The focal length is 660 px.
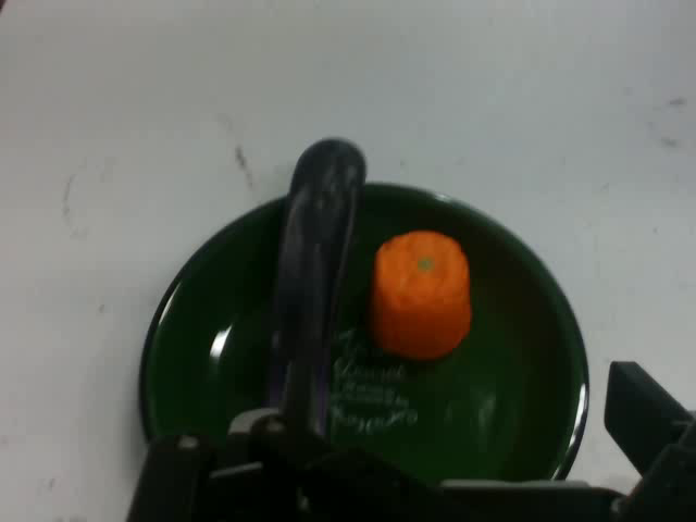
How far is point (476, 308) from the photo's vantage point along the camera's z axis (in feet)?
1.209

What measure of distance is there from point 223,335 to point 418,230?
0.127 m

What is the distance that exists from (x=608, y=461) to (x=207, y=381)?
20.8 centimetres

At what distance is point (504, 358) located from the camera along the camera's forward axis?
1.159ft

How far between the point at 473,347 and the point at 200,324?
15.0cm

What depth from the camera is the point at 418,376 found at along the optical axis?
352mm

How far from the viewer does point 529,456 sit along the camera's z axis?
12.59 inches

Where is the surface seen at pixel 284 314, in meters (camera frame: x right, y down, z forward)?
(-0.033, 0.028, 0.335)

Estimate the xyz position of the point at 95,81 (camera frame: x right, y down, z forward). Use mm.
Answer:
(-186, -131, 486)

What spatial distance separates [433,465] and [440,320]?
0.236 ft

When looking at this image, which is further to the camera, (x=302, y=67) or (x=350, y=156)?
(x=302, y=67)

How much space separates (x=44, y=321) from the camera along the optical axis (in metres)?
0.381

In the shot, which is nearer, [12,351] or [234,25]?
[12,351]

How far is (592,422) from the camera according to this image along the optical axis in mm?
339

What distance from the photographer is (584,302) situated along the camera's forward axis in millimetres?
376

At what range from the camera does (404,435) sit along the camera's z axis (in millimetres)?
336

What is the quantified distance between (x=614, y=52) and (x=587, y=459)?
0.304 metres

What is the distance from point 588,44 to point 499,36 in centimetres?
6.5

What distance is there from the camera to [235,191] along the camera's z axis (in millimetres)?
427

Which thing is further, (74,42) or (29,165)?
(74,42)

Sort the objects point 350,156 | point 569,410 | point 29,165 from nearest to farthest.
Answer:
1. point 569,410
2. point 350,156
3. point 29,165

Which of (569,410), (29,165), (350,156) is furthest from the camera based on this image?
(29,165)

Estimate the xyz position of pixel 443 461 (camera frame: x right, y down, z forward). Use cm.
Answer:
(4.7, 10.0, 32.8)
